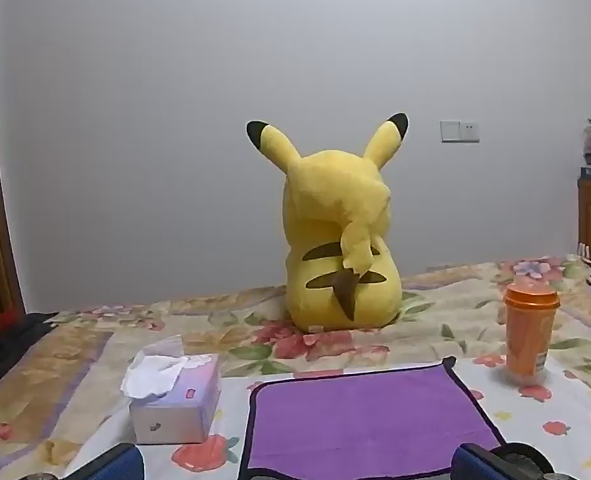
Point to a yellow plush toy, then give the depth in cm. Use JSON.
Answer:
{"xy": [338, 241], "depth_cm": 92.6}

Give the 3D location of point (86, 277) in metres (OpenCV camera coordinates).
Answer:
(-0.906, 0.132, 1.937)

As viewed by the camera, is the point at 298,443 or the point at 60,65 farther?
the point at 60,65

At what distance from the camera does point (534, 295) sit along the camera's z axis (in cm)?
58.5

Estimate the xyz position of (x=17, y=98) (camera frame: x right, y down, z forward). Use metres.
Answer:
(-1.209, -0.686, 1.804)

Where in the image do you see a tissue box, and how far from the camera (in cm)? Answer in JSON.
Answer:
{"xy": [178, 403], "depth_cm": 52.3}

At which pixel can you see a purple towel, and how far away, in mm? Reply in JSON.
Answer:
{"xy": [364, 423], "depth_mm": 541}

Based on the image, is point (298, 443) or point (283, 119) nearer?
point (298, 443)

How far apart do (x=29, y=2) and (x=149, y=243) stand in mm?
1301

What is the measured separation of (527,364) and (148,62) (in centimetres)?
178.4

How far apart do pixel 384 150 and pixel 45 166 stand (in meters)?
1.508

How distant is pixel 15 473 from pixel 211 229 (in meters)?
1.498

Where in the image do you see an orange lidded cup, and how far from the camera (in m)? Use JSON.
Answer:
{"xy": [528, 335], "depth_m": 0.589}

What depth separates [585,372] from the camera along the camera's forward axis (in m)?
0.633

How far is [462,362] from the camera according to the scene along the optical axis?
0.703 metres

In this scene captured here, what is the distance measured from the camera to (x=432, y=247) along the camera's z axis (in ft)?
6.495

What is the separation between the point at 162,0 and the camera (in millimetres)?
1783

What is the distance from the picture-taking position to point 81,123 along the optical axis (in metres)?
1.841

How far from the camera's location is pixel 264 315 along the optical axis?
3.485ft

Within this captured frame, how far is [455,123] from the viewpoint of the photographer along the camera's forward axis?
1905 millimetres
